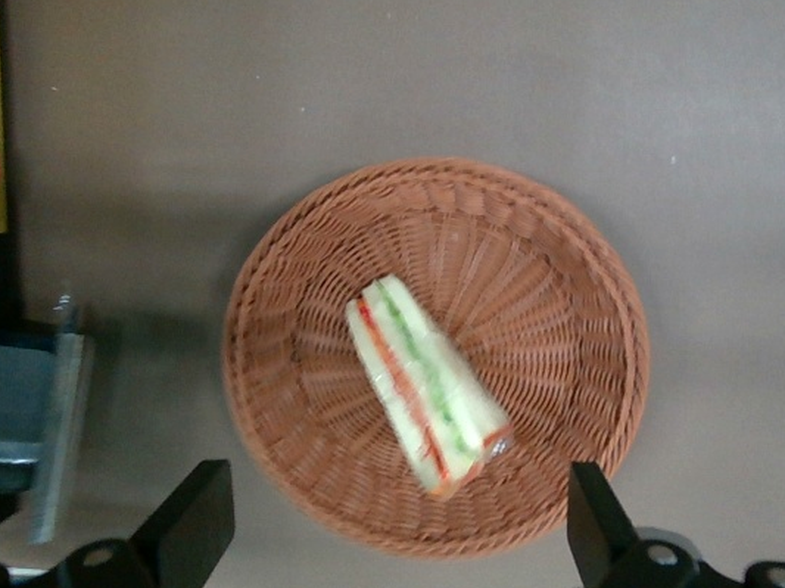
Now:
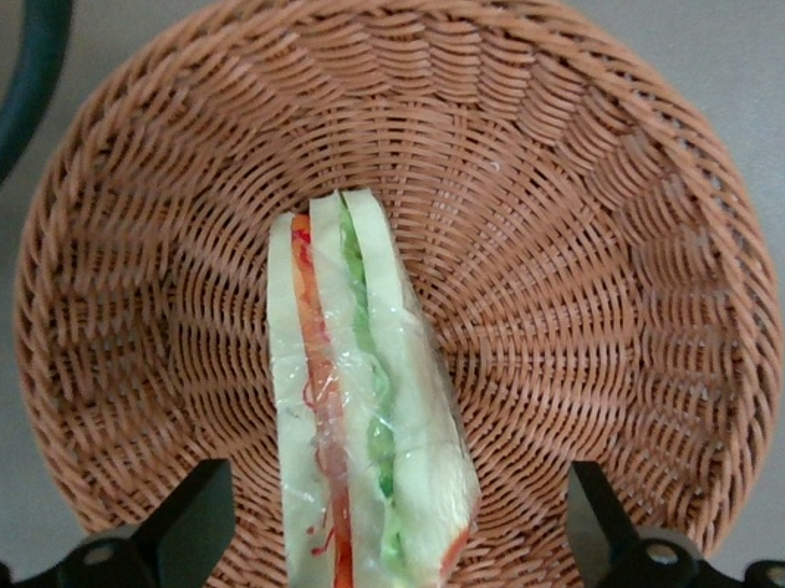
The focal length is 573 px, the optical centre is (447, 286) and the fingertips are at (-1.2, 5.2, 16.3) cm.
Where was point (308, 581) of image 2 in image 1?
[425, 470]
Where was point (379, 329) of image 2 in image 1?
[420, 346]
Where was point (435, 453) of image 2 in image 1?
[466, 395]
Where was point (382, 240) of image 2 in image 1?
[408, 300]
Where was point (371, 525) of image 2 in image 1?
[446, 437]
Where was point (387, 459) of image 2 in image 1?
[443, 406]
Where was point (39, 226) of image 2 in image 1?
[234, 314]
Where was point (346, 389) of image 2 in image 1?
[414, 380]
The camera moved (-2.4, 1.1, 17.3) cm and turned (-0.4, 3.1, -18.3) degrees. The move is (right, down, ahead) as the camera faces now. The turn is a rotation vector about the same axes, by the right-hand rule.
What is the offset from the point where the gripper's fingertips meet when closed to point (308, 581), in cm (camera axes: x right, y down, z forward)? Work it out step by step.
In image 1: (425, 470)
Lens distortion: small
Corrected for the turn = (425, 470) rotated by (0.4, -3.1, 18.3) degrees = (338, 446)
Parallax in y = 446 − 581 = -135 px
Pixels from centre = 446 − 286 = 160 px
Depth = (focal length × move down − pixels from centre × move ahead) / parallax = (573 × 1.1 − 160 × 17.3) / (-135) = (630.3 − 2768) / (-135) = -2137.7 / (-135) = 15.8 cm
Right of the camera = (x − centre x) × depth / focal length = (308 − 447) × 15.8 / 573 = -3.8 cm
Down from the camera = (y − centre y) × depth / focal length = (581 − 286) × 15.8 / 573 = 8.1 cm
From the fingertips = (right, down, depth) − fingertips = (-3.8, 8.1, 15.8) − (-1.2, 5.2, 16.3) = (-2.6, 2.9, -0.5) cm
Would the fingertips close on that exact spot? no
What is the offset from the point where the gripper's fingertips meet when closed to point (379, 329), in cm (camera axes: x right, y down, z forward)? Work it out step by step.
In image 1: (420, 346)
Lens distortion: small
Corrected for the turn = (420, 346) rotated by (0.4, -3.1, 18.3) degrees = (372, 326)
Parallax in x = 372 − 379 = -7 px, too small to triangulate
Depth ≈ 19.4 cm
Right of the camera = (x − centre x) × depth / focal length = (379 − 447) × 19.4 / 573 = -2.3 cm
Down from the camera = (y − centre y) × depth / focal length = (329 − 286) × 19.4 / 573 = 1.5 cm
From the fingertips = (right, down, depth) − fingertips = (-2.3, 1.5, 19.4) − (-1.2, 5.2, 16.3) = (-1.1, -3.7, 3.1) cm
Would the fingertips close on that exact spot? no
